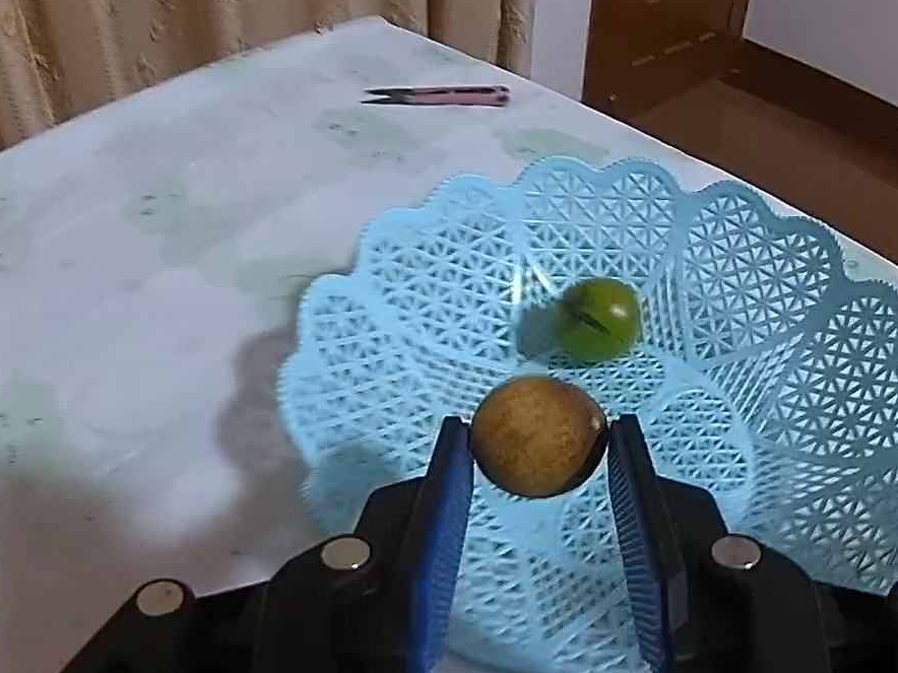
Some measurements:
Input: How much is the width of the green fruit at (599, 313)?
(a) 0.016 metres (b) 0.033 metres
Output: (b)
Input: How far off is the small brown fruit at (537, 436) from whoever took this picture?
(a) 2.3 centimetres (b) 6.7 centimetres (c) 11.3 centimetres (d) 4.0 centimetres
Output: (c)
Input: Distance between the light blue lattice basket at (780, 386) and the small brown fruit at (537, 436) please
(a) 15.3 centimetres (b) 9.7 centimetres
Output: (a)
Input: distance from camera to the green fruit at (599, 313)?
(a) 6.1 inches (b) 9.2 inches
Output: (b)
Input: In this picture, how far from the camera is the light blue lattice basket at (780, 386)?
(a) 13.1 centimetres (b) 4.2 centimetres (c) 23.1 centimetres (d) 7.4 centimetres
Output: (c)
